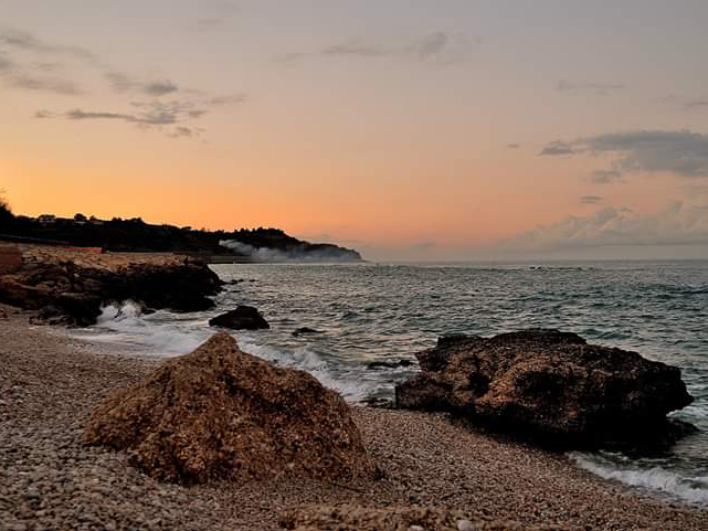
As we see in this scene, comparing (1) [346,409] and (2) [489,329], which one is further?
(2) [489,329]

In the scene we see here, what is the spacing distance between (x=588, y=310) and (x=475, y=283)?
3344 centimetres

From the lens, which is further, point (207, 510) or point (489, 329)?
point (489, 329)

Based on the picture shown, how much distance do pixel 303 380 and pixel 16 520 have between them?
11.2 ft

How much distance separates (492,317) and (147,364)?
1926cm

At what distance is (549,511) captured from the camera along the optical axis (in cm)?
619

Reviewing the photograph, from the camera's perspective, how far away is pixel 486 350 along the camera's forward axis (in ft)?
38.4

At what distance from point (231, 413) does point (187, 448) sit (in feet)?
2.33

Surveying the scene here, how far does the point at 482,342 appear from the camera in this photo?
12.7 m

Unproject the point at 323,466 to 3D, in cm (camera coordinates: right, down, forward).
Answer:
(-33, 214, 627)

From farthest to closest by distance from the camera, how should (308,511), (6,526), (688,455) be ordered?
(688,455), (308,511), (6,526)

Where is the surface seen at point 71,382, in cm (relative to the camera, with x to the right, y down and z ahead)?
(-442, 183, 928)

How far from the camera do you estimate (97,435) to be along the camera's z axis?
5.95m

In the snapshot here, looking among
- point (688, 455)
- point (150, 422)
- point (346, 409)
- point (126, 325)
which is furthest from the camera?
point (126, 325)

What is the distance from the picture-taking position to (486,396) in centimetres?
994

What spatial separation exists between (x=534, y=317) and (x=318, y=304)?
16.0 meters

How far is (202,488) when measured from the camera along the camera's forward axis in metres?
5.40

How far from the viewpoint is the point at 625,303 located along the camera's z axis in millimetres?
34870

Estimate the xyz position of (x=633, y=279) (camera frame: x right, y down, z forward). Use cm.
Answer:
(3083, 160, 6421)

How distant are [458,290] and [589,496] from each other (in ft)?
145

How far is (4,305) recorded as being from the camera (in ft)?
77.7

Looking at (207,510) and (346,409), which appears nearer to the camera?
(207,510)

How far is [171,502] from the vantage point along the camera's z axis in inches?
193
